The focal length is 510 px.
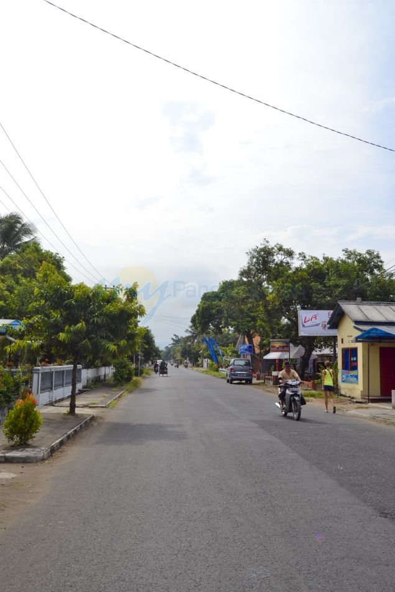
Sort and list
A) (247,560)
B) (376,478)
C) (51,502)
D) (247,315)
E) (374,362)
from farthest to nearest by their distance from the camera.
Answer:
(247,315), (374,362), (376,478), (51,502), (247,560)

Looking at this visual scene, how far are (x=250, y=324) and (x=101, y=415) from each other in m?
30.4

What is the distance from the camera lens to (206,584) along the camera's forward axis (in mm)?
3918

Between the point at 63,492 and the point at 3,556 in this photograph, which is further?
the point at 63,492

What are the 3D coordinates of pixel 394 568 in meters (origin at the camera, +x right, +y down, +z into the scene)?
(1.63, 2.25, 4.23)

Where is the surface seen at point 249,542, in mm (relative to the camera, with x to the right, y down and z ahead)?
(485, 2319, 4816)

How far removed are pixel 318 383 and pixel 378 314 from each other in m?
6.99

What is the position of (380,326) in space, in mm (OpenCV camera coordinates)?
(8774, 1447, 24578)

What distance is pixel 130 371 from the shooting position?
35500 mm

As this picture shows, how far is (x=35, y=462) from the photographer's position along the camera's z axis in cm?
897

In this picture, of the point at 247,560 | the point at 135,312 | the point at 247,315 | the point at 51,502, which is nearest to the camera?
the point at 247,560

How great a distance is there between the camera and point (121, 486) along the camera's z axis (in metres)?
7.04

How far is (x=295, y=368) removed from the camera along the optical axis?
44156mm

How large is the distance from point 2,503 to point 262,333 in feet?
124

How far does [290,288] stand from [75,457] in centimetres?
3002

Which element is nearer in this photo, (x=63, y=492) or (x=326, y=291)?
(x=63, y=492)

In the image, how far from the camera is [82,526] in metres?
5.34

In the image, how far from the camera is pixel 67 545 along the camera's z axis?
4.77 meters

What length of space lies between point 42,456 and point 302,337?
33430 millimetres

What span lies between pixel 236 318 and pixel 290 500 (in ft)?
131

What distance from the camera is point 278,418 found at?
15.6 metres

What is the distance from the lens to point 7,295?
32.4m

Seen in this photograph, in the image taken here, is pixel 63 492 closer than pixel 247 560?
No
